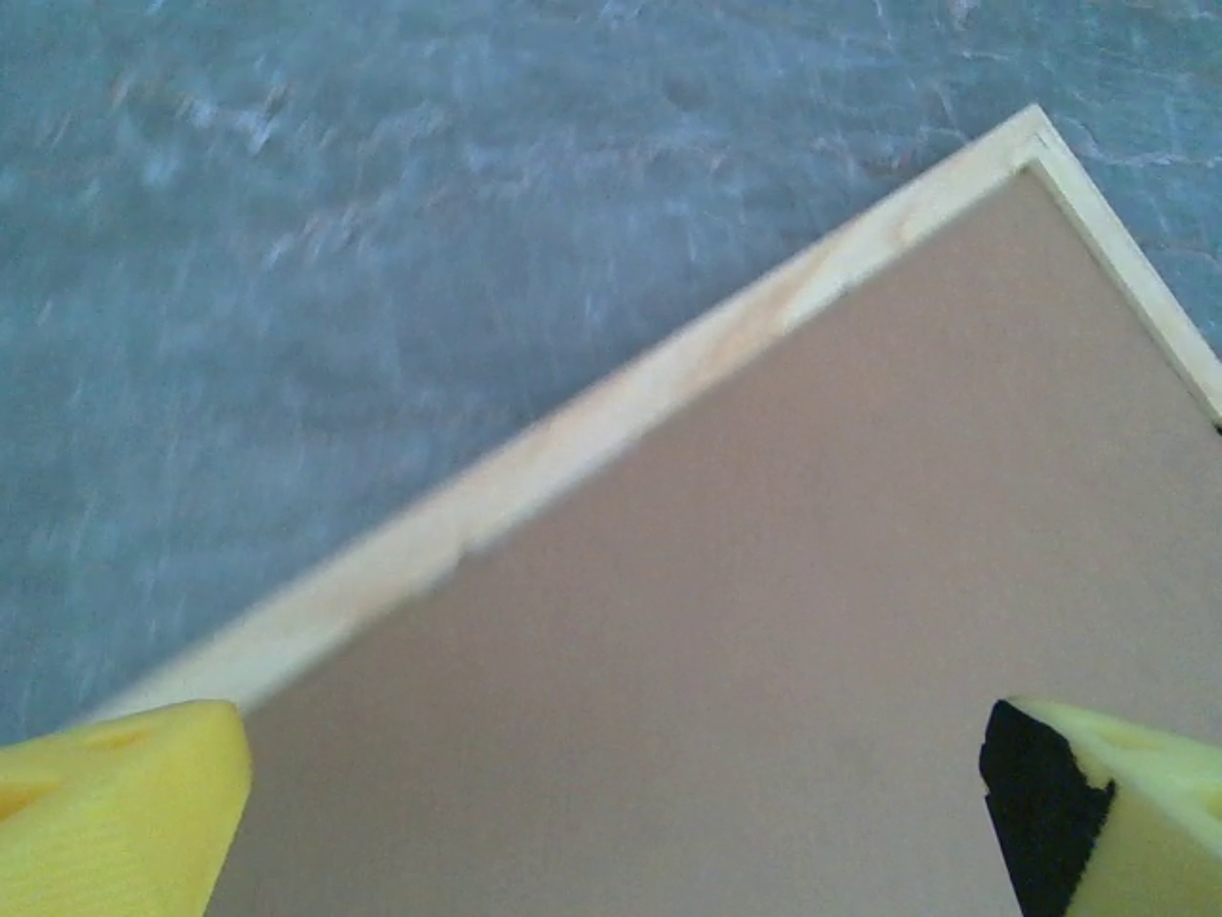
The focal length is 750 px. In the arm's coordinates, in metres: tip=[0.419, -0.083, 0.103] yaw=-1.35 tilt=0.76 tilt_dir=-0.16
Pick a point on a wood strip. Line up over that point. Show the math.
Wood strip: at (631, 411)
Going straight down, the gripper lands at: (490, 695)
Offset right in the image ≈ 0.036 m
Offset up in the image ≈ 0.072 m
Image right, in the arm's axes = (cos(yaw), sin(yaw)) = (cos(-1.35), sin(-1.35)) = (0.219, -0.976)
Image up, in the arm's axes = (-sin(yaw), cos(yaw)) = (0.976, 0.219)
Move = offset right * image right + offset up * image up = 0.036 * (0.219, -0.976) + 0.072 * (0.976, 0.219) = (0.078, -0.019) m
New position = tip + move = (0.419, -0.083) + (0.078, -0.019) = (0.497, -0.102) m
Length of the move = sqrt(0.078^2 + (-0.019)^2) = 0.080 m
Lined up before the move (within 0.02 m)? 0.080 >= 0.02, so no
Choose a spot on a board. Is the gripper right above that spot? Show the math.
Board: at (800, 631)
Going straight down, the gripper lands at: (490, 695)
Offset right in the image ≈ 0.083 m
Offset up in the image ≈ 0.014 m
Image right, in the arm's axes = (cos(yaw), sin(yaw)) = (cos(-1.35), sin(-1.35)) = (0.219, -0.976)
Image up, in the arm's axes = (-sin(yaw), cos(yaw)) = (0.976, 0.219)
Move = offset right * image right + offset up * image up = 0.083 * (0.219, -0.976) + 0.014 * (0.976, 0.219) = (0.032, -0.078) m
New position = tip + move = (0.419, -0.083) + (0.032, -0.078) = (0.451, -0.161) m
Length of the move = sqrt(0.032^2 + (-0.078)^2) = 0.084 m
Lined up (within 0.02 m)? 0.084 >= 0.02, so no
